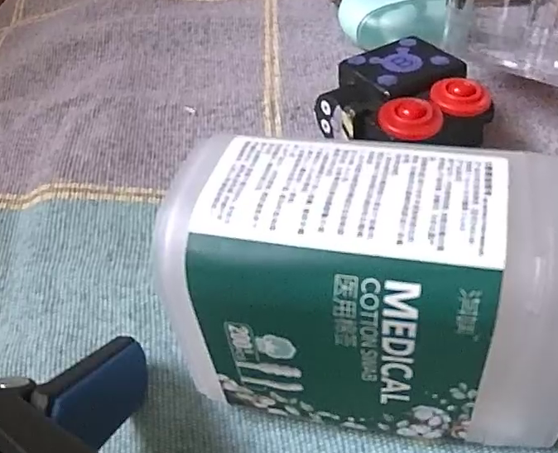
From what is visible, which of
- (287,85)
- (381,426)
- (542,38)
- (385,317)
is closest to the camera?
(385,317)

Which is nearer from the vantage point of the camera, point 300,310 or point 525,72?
point 300,310

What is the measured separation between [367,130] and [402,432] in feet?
0.306

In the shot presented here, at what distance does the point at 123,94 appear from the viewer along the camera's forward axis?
9.60 inches

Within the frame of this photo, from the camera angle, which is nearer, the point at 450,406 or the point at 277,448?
the point at 450,406

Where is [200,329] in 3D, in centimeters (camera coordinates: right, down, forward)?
(-1.5, 1.9, 11.5)

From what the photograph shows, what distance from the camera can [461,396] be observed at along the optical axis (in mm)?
113

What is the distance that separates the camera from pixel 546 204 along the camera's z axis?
0.100 m

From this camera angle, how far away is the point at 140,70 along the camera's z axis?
25.9cm

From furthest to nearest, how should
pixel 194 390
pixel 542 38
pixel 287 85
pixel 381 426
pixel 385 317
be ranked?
pixel 287 85 > pixel 542 38 > pixel 194 390 > pixel 381 426 > pixel 385 317

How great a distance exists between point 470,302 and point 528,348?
14mm

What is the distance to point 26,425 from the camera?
0.083 meters

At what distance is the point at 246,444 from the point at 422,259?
70mm

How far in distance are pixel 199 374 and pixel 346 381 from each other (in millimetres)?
32

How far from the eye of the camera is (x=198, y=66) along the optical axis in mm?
259

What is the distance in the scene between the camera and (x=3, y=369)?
159 mm

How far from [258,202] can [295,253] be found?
1.2cm

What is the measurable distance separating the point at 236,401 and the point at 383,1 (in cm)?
18.6

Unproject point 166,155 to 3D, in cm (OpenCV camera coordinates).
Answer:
(-4.0, -2.5, 21.7)

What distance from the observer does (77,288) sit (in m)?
0.178

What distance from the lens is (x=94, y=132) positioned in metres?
0.226

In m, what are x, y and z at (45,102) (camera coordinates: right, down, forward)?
(-0.099, -0.051, 0.244)

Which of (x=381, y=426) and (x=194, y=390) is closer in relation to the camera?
(x=381, y=426)
